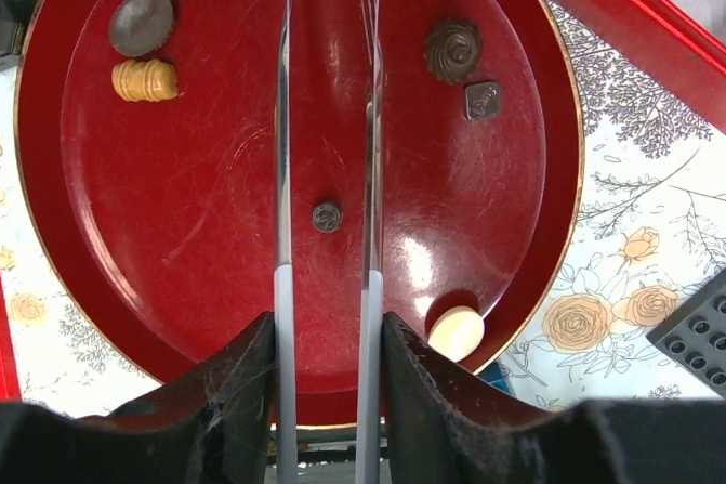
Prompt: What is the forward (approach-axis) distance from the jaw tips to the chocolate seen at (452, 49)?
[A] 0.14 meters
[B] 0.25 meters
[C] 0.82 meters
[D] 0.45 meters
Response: [A]

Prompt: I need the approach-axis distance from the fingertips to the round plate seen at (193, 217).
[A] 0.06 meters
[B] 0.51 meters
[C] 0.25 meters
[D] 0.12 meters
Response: [D]

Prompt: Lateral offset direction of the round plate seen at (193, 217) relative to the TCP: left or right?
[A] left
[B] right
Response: [A]

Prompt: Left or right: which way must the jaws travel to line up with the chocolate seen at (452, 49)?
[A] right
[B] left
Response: [A]

